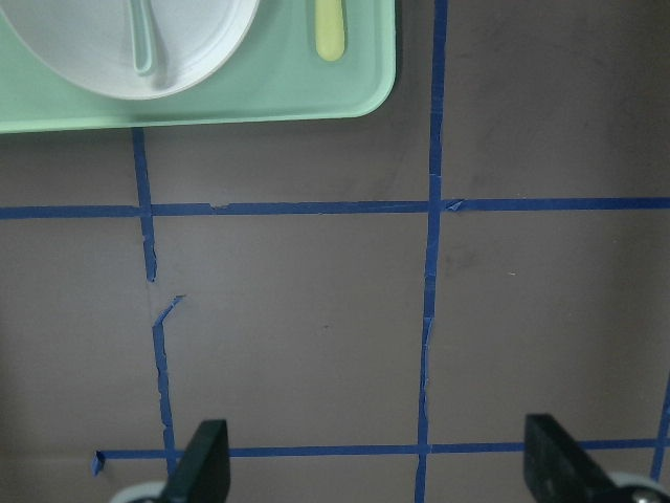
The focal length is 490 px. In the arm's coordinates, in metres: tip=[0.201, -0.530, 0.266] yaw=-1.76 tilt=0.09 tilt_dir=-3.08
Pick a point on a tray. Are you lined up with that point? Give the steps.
Tray: at (262, 106)
Going straight down, the gripper lands at: (346, 262)
Offset right in the picture ≈ -0.064 m
Offset up in the picture ≈ 0.131 m
Picture right, in the arm's axes = (cos(yaw), sin(yaw)) = (cos(-1.76), sin(-1.76)) = (-0.188, -0.982)
Picture up, in the arm's axes = (-sin(yaw), cos(yaw)) = (0.982, -0.188)
Move = offset right * picture right + offset up * picture up = -0.064 * (-0.188, -0.982) + 0.131 * (0.982, -0.188) = (0.141, 0.038) m
Goal = tip + move = (0.201, -0.530) + (0.141, 0.038) = (0.342, -0.492) m
Distance to move = sqrt(0.141^2 + 0.038^2) = 0.146 m
Lined up (within 0.02 m)? 0.146 >= 0.02, so no
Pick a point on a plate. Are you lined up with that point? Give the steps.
Plate: at (199, 41)
Going straight down, the gripper lands at: (346, 262)
Offset right in the picture ≈ -0.109 m
Offset up in the picture ≈ 0.179 m
Picture right, in the arm's axes = (cos(yaw), sin(yaw)) = (cos(-1.76), sin(-1.76)) = (-0.188, -0.982)
Picture up, in the arm's axes = (-sin(yaw), cos(yaw)) = (0.982, -0.188)
Move = offset right * picture right + offset up * picture up = -0.109 * (-0.188, -0.982) + 0.179 * (0.982, -0.188) = (0.196, 0.073) m
Goal = tip + move = (0.201, -0.530) + (0.196, 0.073) = (0.397, -0.457) m
Distance to move = sqrt(0.196^2 + 0.073^2) = 0.209 m
Lined up (within 0.02 m)? 0.209 >= 0.02, so no
